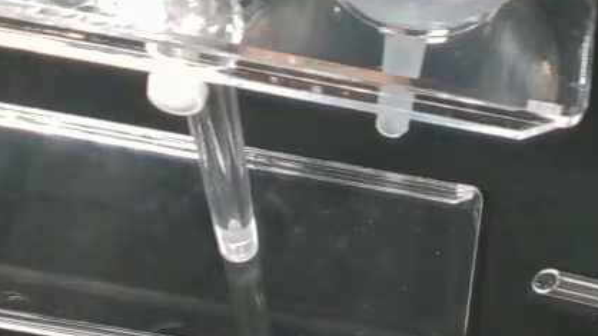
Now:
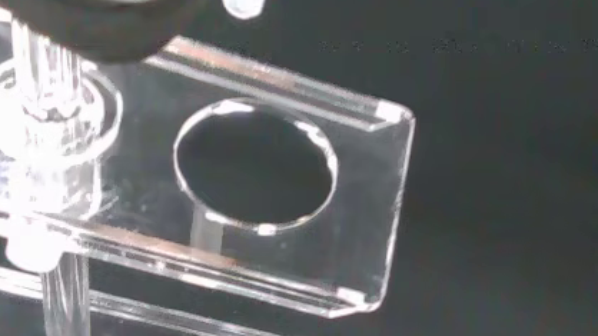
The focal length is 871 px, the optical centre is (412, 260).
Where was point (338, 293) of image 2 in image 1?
[528, 107]
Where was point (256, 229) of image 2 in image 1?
[424, 37]
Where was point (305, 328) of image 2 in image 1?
[472, 174]
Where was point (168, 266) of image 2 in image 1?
[324, 91]
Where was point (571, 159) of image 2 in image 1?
out of view
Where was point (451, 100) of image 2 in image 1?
out of view
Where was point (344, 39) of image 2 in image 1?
out of view
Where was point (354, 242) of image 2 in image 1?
[542, 40]
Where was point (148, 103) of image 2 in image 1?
out of view
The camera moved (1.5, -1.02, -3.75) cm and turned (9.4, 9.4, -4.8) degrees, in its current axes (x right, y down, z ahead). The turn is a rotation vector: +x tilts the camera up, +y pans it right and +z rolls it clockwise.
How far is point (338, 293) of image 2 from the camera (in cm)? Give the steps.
Match in image 1: (528, 107)
Lens distortion: small
With the camera's turn undone = (528, 107) rotated by (-9.4, -9.4, 4.8) degrees = (390, 256)
Parallax in x = 390 - 338 = 52 px
Pixels from centre = 390 - 412 = -22 px
Depth = (focal length × move right - pixels from centre × move ahead) / parallax = (871 × 1.5 - (-22) × (-3.75)) / 52 = (1306.5 - 82.5) / 52 = 1224 / 52 = 23.5 cm
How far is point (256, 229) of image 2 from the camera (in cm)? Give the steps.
Match in image 1: (424, 37)
Lens distortion: small
With the camera's turn undone = (424, 37) rotated by (-9.4, -9.4, 4.8) degrees = (294, 179)
Parallax in y = 179 - 229 = -50 px
Pixels from centre = 179 - 260 = -81 px
Depth = (focal length × move down - pixels from centre × move ahead) / parallax = (871 × (-1.02) - (-81) × (-3.75)) / (-50) = (-888.42 - 303.75) / (-50) = -1192.17 / (-50) = 23.8 cm
